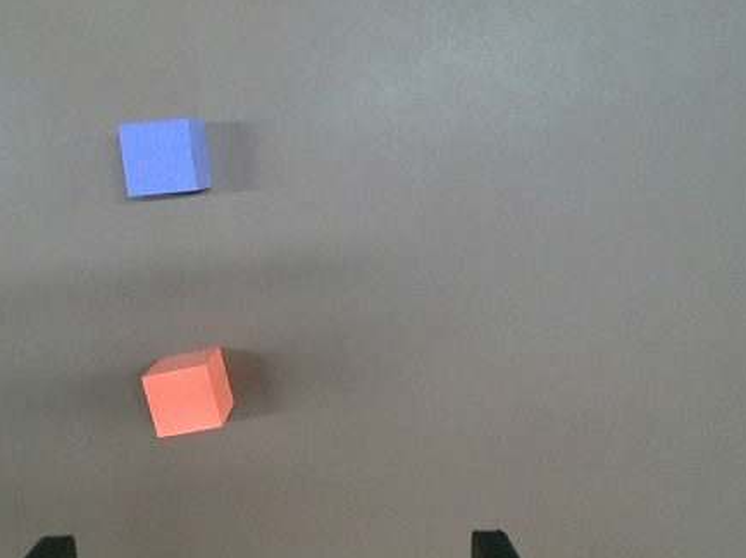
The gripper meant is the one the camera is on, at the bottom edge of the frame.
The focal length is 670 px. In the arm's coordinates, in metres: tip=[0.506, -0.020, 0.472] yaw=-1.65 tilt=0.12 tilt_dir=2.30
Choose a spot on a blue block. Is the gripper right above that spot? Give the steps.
Blue block: at (164, 152)
Spot straight below the gripper: (345, 262)
Error right in the image ≈ -0.148 m
Error up in the image ≈ 0.102 m
Image right, in the arm's axes = (cos(yaw), sin(yaw)) = (cos(-1.65), sin(-1.65)) = (-0.079, -0.997)
Image up, in the arm's axes = (-sin(yaw), cos(yaw)) = (0.997, -0.079)
Move = error right · image right + error up · image up = -0.148 · (-0.079, -0.997) + 0.102 · (0.997, -0.079) = (0.113, 0.139) m
Target = tip + move = (0.506, -0.020) + (0.113, 0.139) = (0.619, 0.119) m
Distance to move = √(0.113² + 0.139²) = 0.179 m
Lined up (within 0.02 m)? 0.179 ≥ 0.02, so no
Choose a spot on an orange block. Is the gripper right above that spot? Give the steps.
Orange block: at (186, 388)
Spot straight below the gripper: (345, 262)
Error right in the image ≈ -0.140 m
Error up in the image ≈ -0.105 m
Image right, in the arm's axes = (cos(yaw), sin(yaw)) = (cos(-1.65), sin(-1.65)) = (-0.079, -0.997)
Image up, in the arm's axes = (-sin(yaw), cos(yaw)) = (0.997, -0.079)
Move = error right · image right + error up · image up = -0.140 · (-0.079, -0.997) + (-0.105) · (0.997, -0.079) = (-0.094, 0.148) m
Target = tip + move = (0.506, -0.020) + (-0.094, 0.148) = (0.412, 0.128) m
Distance to move = √((-0.094)² + 0.148²) = 0.175 m
Lined up (within 0.02 m)? 0.175 ≥ 0.02, so no
